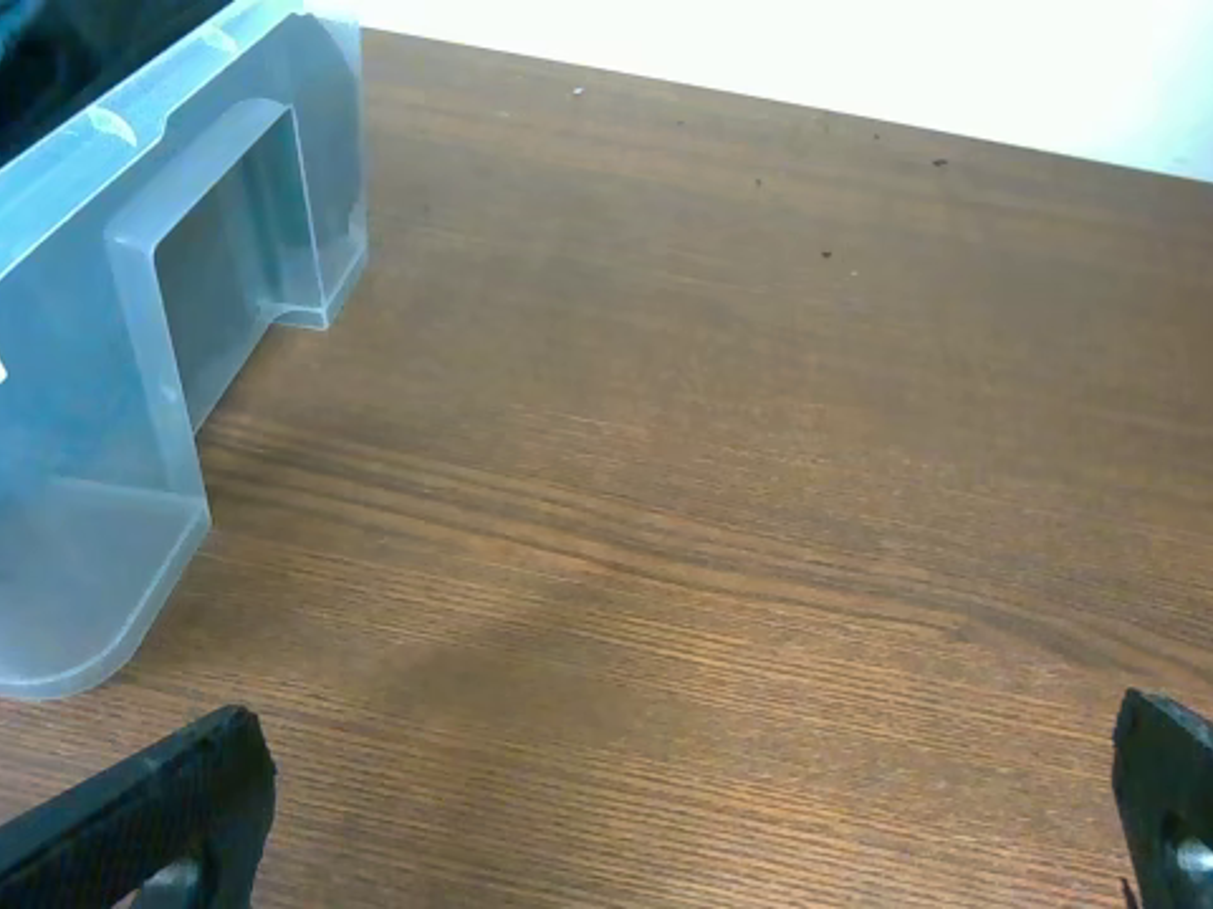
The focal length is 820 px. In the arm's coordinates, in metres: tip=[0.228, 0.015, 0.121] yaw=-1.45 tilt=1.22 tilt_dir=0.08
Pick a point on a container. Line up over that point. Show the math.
Container: pixel (87, 380)
Spot straight below the gripper: below the image
Error right in the image ≈ -0.135 m
Error up in the image ≈ 0.110 m
Image right, in the arm's axes = (cos(yaw), sin(yaw)) = (cos(-1.45), sin(-1.45)) = (0.121, -0.993)
Image up, in the arm's axes = (-sin(yaw), cos(yaw)) = (0.993, 0.121)
Move = error right × image right + error up × image up = -0.135 × (0.121, -0.993) + 0.110 × (0.993, 0.121) = (0.093, 0.147) m
Goal = tip + move = (0.228, 0.015) + (0.093, 0.147) = (0.321, 0.162) m
Distance to move = √(0.093² + 0.147²) = 0.174 m
Lined up before the move (within 0.02 m)? 0.174 ≥ 0.02, so no
